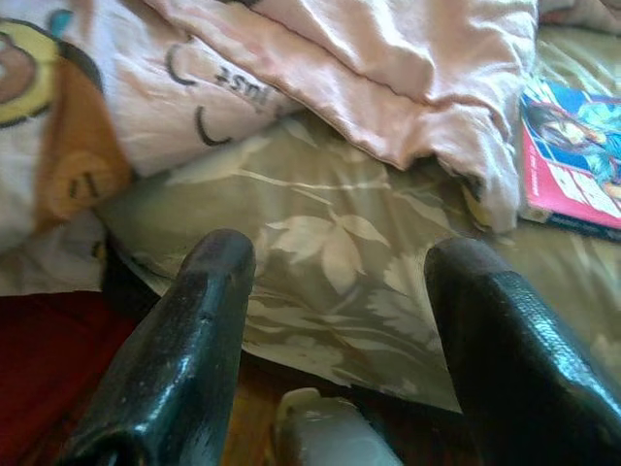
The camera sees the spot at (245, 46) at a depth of 11.2 in.
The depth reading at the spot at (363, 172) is 11.0 in.
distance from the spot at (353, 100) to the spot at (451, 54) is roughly 3.2 in
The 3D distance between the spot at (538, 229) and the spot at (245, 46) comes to 9.9 in.
